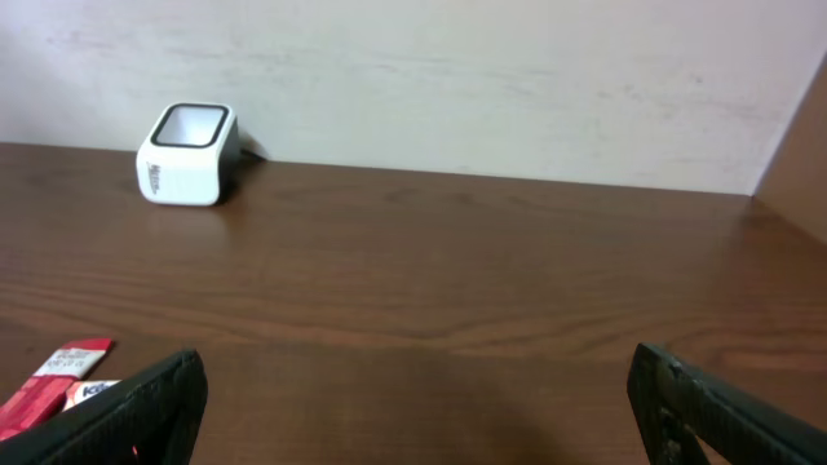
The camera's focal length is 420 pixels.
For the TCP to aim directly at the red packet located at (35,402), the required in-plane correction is nine inches left and five inches down.
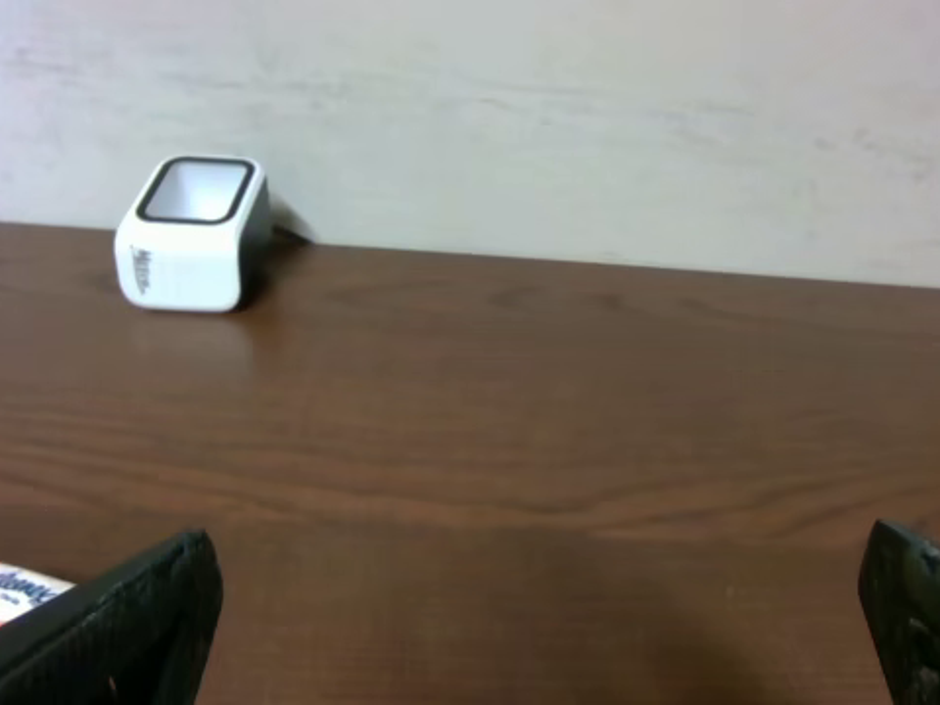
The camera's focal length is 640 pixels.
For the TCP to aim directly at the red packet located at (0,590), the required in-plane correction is eight inches left and four inches down.
